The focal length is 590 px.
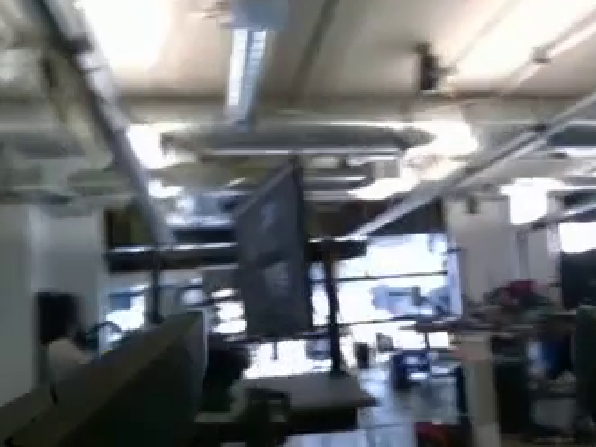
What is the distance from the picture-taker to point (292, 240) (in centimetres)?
126.1

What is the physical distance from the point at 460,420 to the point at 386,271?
6.032 feet

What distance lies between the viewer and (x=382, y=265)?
529.7 cm

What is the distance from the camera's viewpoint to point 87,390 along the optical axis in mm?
74

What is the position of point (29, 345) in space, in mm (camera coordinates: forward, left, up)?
(5014, 2221, -1016)

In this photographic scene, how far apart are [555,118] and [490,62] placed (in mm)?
827

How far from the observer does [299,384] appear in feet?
4.86

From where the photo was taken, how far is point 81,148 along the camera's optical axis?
455.0 centimetres

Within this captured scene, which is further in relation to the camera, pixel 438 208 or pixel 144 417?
pixel 438 208

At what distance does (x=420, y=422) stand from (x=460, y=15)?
8.745 feet

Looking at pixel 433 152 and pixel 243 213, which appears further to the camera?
pixel 433 152

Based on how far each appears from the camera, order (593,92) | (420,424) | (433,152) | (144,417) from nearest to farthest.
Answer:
(144,417) → (420,424) → (593,92) → (433,152)

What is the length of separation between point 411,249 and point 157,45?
281.2 cm

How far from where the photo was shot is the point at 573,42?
3906 mm

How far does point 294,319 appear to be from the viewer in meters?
1.24

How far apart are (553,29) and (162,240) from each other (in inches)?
138.81

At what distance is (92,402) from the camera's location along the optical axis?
0.235 ft

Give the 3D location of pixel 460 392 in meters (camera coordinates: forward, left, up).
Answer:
(4.170, -1.190, -1.231)

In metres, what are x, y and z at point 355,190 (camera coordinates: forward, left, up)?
(5.401, -0.546, 0.306)

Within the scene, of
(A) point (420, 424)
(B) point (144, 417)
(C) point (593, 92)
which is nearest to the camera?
(B) point (144, 417)

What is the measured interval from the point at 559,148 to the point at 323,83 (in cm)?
226.3

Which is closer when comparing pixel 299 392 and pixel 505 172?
pixel 299 392

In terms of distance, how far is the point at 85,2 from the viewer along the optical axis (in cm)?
333.3
